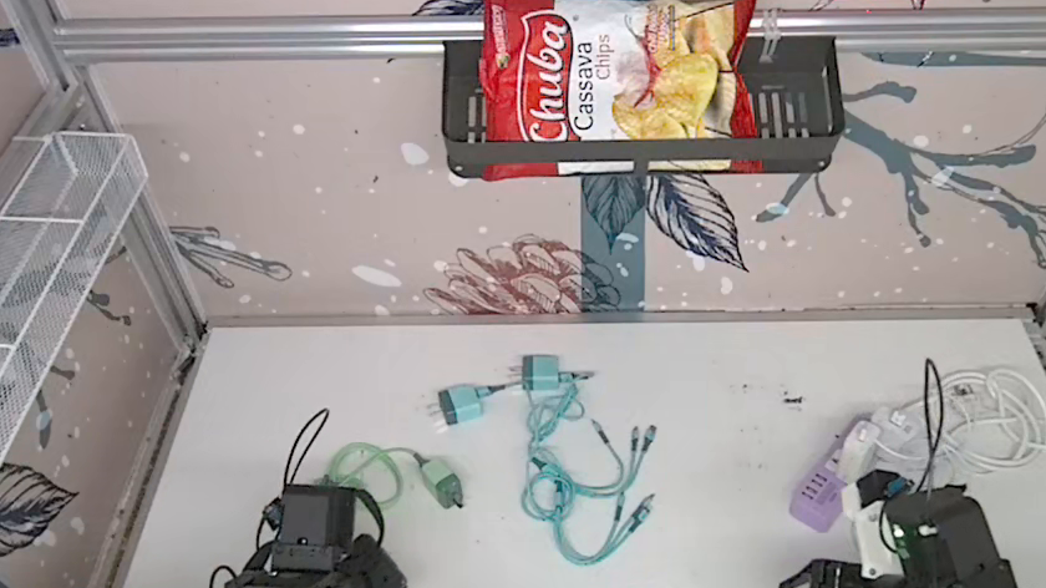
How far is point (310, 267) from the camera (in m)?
1.232
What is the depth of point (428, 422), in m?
1.131
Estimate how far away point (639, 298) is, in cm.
127.6
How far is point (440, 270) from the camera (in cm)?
124.9
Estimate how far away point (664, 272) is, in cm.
124.9
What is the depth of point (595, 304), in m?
1.289
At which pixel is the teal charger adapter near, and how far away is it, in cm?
(458, 406), 111.7 cm
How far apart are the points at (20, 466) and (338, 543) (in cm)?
39.9
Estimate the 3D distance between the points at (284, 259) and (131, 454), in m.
0.319
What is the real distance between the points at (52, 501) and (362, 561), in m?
0.384
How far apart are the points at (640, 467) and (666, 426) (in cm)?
6.9
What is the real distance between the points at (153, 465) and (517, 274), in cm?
53.4
